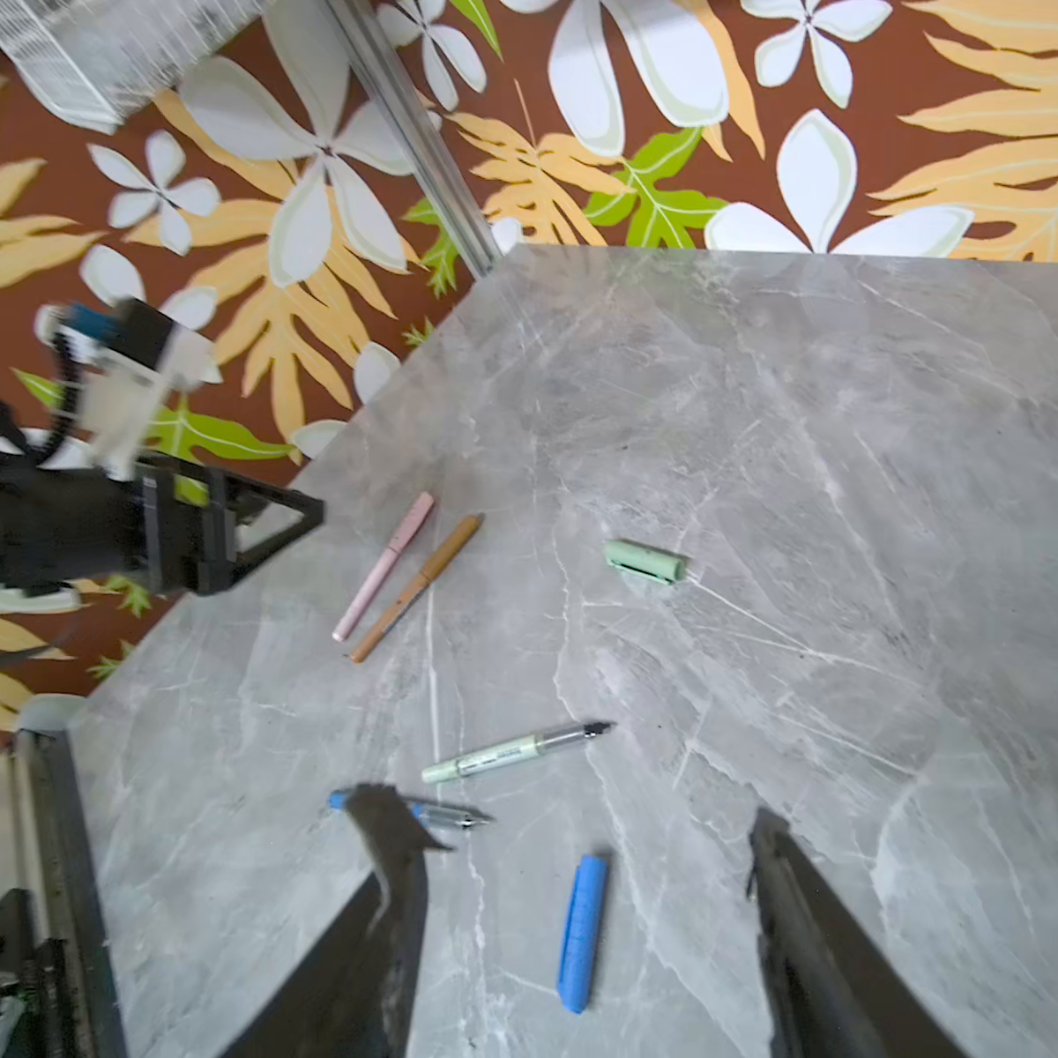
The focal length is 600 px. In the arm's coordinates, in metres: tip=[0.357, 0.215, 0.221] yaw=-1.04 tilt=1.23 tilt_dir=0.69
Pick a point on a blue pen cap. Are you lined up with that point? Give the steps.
Blue pen cap: pixel (594, 868)
Spot straight below the gripper: (793, 1004)
Error right in the picture ~ -0.081 m
Error up in the picture ~ 0.052 m
Picture right, in the arm's axes = (cos(yaw), sin(yaw)) = (cos(-1.04), sin(-1.04)) = (0.506, -0.862)
Picture up, in the arm's axes = (-sin(yaw), cos(yaw)) = (0.862, 0.506)
Move = error right * picture right + error up * picture up = -0.081 * (0.506, -0.862) + 0.052 * (0.862, 0.506) = (0.004, 0.096) m
New position = tip + move = (0.357, 0.215) + (0.004, 0.096) = (0.361, 0.311) m
Distance to move = sqrt(0.004**2 + 0.096**2) = 0.096 m
Lined up (within 0.02 m)? 0.096 >= 0.02, so no
